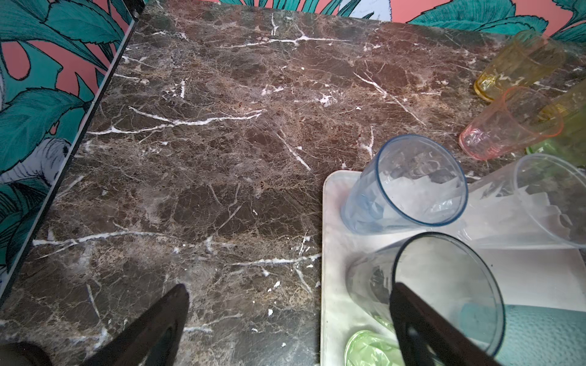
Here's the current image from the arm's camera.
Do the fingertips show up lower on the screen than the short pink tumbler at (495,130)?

Yes

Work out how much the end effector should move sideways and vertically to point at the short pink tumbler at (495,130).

32.0 centimetres to the right, 0.6 centimetres up

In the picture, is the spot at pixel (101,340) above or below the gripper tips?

Below

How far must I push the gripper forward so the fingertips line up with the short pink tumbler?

Approx. 24.3 centimetres

